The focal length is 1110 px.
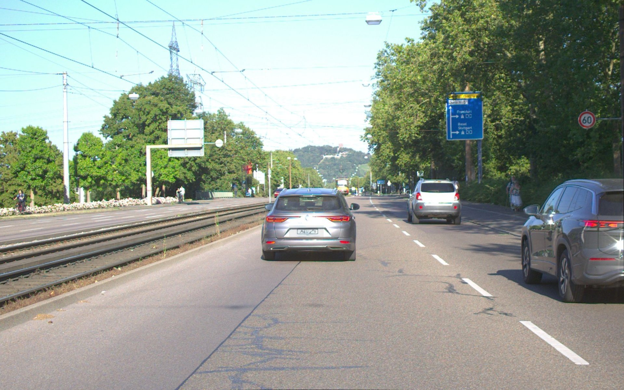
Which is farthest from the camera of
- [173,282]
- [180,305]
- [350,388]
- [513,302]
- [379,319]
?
[173,282]

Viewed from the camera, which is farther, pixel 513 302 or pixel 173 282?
pixel 173 282

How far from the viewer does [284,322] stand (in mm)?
12344

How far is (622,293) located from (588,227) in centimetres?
98

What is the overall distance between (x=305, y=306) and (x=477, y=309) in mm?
2159

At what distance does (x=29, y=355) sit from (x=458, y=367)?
12.2 feet

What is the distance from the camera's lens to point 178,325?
39.4ft

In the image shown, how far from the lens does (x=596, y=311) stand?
13.9 metres

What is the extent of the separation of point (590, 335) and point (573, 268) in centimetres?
337

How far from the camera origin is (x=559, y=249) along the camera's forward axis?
16001 millimetres

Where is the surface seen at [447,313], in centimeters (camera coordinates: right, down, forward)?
(167, 148, 1356)

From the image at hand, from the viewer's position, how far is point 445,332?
38.2 feet

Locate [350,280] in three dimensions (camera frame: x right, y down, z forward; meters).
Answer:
(0.66, 1.44, 18.04)

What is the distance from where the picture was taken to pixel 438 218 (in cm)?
4165

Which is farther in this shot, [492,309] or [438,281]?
[438,281]

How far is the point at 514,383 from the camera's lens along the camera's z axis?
8724 millimetres

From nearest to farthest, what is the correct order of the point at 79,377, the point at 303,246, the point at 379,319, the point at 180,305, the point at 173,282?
the point at 79,377 → the point at 379,319 → the point at 180,305 → the point at 173,282 → the point at 303,246

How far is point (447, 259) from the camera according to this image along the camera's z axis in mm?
23274

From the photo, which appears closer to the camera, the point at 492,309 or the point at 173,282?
the point at 492,309

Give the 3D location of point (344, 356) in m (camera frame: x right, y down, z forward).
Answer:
(0.31, 1.44, 9.74)

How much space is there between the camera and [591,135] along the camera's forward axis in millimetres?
45375

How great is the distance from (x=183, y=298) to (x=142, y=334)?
12.6 ft

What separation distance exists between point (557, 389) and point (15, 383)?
163 inches
